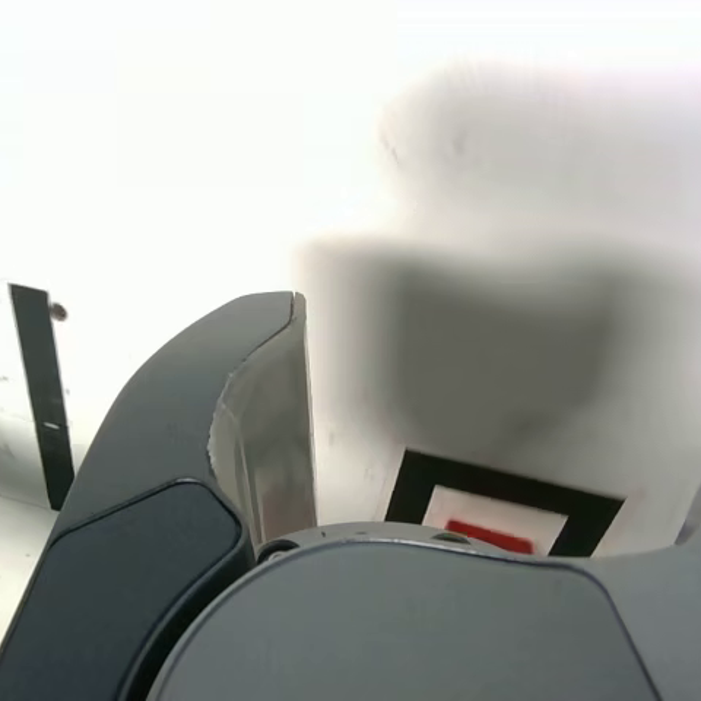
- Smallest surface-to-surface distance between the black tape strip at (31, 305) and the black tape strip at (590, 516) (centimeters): 17
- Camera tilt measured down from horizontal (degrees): 58
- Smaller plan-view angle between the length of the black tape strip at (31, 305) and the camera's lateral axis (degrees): 81
